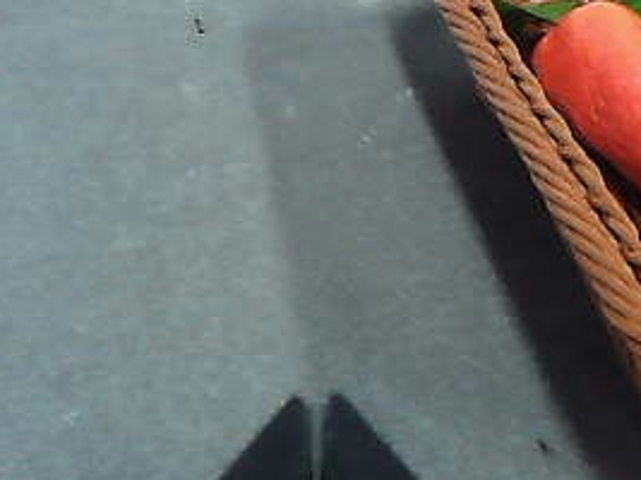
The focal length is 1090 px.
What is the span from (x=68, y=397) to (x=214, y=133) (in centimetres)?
13.6

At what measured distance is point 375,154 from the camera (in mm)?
389

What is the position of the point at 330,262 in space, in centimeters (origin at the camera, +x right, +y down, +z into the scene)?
(0.3, 0.7, 34.1)

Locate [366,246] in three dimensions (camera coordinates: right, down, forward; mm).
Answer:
(14, 2, 347)

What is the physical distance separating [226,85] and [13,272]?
0.424 ft

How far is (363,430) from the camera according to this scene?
110mm

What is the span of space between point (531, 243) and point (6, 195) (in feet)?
0.583

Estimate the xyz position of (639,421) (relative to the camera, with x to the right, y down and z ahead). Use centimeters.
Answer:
(8.2, 4.7, 28.7)

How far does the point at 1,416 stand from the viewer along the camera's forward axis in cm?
29.4

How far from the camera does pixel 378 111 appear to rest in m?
0.413

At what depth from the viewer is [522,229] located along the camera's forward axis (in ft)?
1.152

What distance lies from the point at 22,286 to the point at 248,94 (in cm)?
13.1

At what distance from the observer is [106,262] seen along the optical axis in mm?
344

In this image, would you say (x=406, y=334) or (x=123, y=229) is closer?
(x=406, y=334)

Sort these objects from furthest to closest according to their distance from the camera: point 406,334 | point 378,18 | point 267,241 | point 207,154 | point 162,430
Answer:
point 378,18
point 207,154
point 267,241
point 406,334
point 162,430

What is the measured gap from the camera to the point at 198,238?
0.353m

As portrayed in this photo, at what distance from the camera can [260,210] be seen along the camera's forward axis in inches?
14.32

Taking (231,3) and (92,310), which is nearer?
(92,310)

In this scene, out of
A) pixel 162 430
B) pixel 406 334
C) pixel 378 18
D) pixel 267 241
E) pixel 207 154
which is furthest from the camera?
pixel 378 18

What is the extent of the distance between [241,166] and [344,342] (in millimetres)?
98

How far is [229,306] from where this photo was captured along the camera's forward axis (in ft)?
1.071

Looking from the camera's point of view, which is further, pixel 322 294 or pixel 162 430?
pixel 322 294

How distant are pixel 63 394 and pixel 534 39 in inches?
7.59
